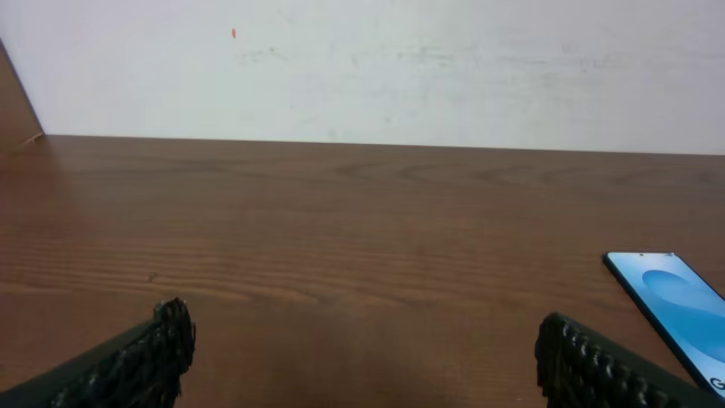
Checking alignment with the phone at pixel [681, 305]: does the arm go left or right? Return JSON.
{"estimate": "right"}
How much further along its pointing direction must the tool tip go to reach the level of the phone at pixel [681, 305] in cm? Return JSON.
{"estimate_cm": 17.4}
